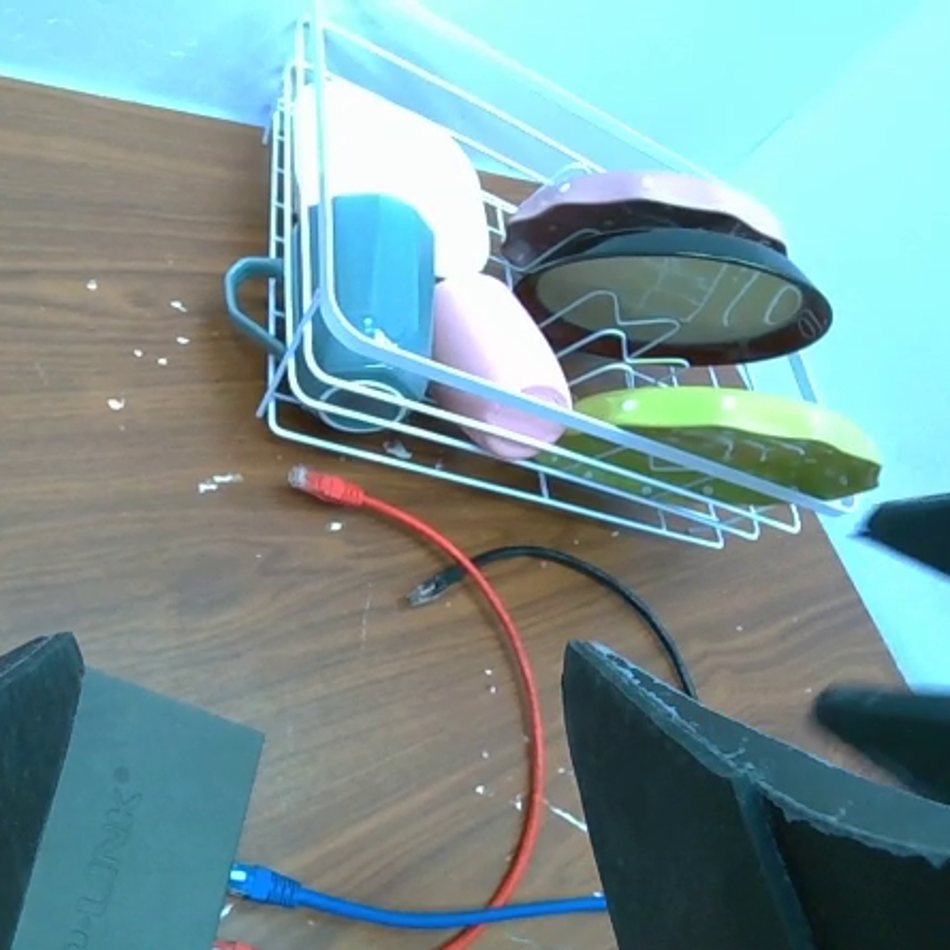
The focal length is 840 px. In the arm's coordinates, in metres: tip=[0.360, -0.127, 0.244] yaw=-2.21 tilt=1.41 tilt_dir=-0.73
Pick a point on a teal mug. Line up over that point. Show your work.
Teal mug: pixel (381, 235)
Where the gripper would land: (64, 846)
Error right in the image ≈ 0.092 m
Error up in the image ≈ 0.297 m
Image right, in the arm's axes = (cos(yaw), sin(yaw)) = (cos(-2.21), sin(-2.21)) = (-0.597, -0.803)
Image up, in the arm's axes = (-sin(yaw), cos(yaw)) = (0.803, -0.597)
Move = error right * image right + error up * image up = 0.092 * (-0.597, -0.803) + 0.297 * (0.803, -0.597) = (0.184, -0.251) m
New position = tip + move = (0.360, -0.127) + (0.184, -0.251) = (0.544, -0.378) m
Distance to move = sqrt(0.184^2 + (-0.251)^2) = 0.311 m
Lined up to begin with (within 0.02 m)? 0.311 >= 0.02, so no
